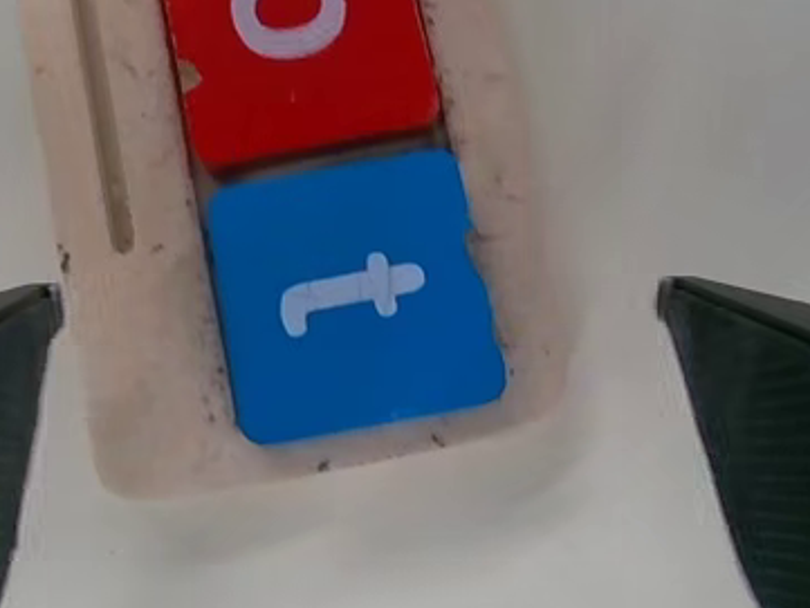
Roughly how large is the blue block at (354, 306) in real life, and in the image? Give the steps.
Real size ~ 3.1 cm
Endpoints: (329, 169), (377, 425)
Size in the image = sqrt((377 - 329)**2 + (425 - 169)**2) = 260 px
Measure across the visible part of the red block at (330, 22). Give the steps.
Real size ~ 3.1 cm
Endpoints: (175, 55), (416, 4)
Size in the image = sqrt((416 - 175)**2 + (55 - 4)**2) = 246 px
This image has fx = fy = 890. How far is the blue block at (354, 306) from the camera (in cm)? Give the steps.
Distance from the camera = focal length * real size / size in the image = 890 * 3.1 / 260 = 10.6 cm
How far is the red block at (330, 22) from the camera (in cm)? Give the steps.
Distance from the camera = focal length * real size / size in the image = 890 * 3.1 / 246 = 11.2 cm
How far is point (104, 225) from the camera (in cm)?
11.1
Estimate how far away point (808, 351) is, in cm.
7.4
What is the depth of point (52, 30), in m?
0.116
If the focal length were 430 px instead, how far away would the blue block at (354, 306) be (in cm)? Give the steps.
Distance from the camera = focal length * real size / size in the image = 430 * 3.1 / 260 = 5.1 cm
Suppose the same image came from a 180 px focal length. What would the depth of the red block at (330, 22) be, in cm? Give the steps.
Distance from the camera = focal length * real size / size in the image = 180 * 3.1 / 246 = 2.3 cm
